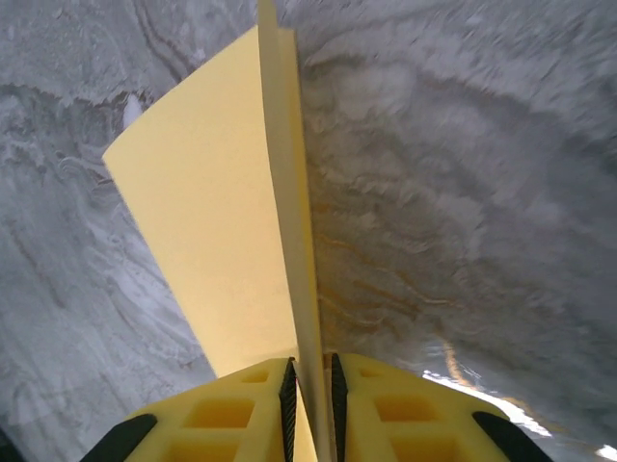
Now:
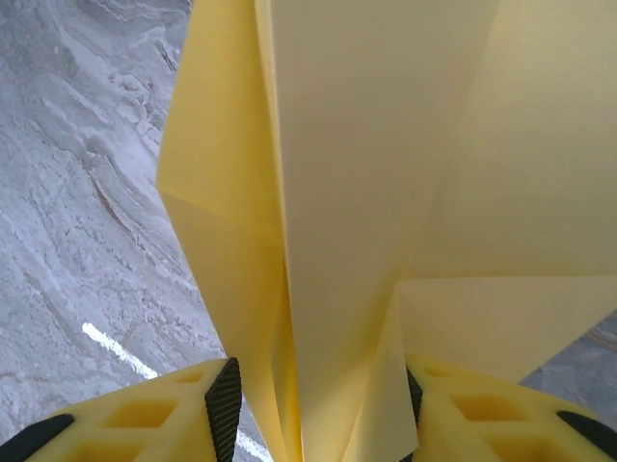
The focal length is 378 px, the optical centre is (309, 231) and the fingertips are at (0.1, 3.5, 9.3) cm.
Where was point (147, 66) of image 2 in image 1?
[118, 226]
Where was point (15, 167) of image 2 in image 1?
[85, 305]
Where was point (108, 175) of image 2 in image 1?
[118, 296]
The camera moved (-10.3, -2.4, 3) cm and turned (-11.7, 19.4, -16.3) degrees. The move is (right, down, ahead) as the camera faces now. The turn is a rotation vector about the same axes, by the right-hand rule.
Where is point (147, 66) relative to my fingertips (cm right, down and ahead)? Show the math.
In image 1: (118, 226)
Lens distortion: small
Corrected for the turn = (118, 226) rotated by (11.7, -19.4, 16.3) degrees = (-73, 39)
Parallax in x = -73 - 147 = -220 px
Pixels from centre = -73 - 309 = -382 px
Depth = (focal length * move right - pixels from centre * move ahead) / parallax = (378 * (-10.3) - (-382) * 3) / (-220) = (-3893.4 - (-1146)) / (-220) = -2747.4 / (-220) = 12.5 cm
Right of the camera = (x - centre x) * depth / focal length = (147 - 309) * 12.5 / 378 = -5.4 cm
Down from the camera = (y - centre y) * depth / focal length = (66 - 231) * 12.5 / 378 = -5.5 cm
From the fingertips = (right, down, depth) - fingertips = (-5.4, -5.5, 12.5) - (0.1, 3.5, 9.3) = (-5.5, -9.0, 3.2) cm
Between the fingers? no
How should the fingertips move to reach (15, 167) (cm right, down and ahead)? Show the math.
In image 1: (85, 305)
Lens distortion: small
Corrected for the turn = (85, 305) rotated by (11.7, -19.4, 16.3) degrees = (-145, 129)
Parallax in x = -145 - 15 = -160 px
Pixels from centre = -145 - 309 = -454 px
Depth = (focal length * move right - pixels from centre * move ahead) / parallax = (378 * (-10.3) - (-454) * 3) / (-160) = (-3893.4 - (-1362)) / (-160) = -2531.4 / (-160) = 15.8 cm
Right of the camera ≈ -12.5 cm
Down from the camera ≈ -2.7 cm
From the fingertips = (right, down, depth) - fingertips = (-12.5, -2.7, 15.8) - (0.1, 3.5, 9.3) = (-12.6, -6.2, 6.5) cm
Between the fingers? no
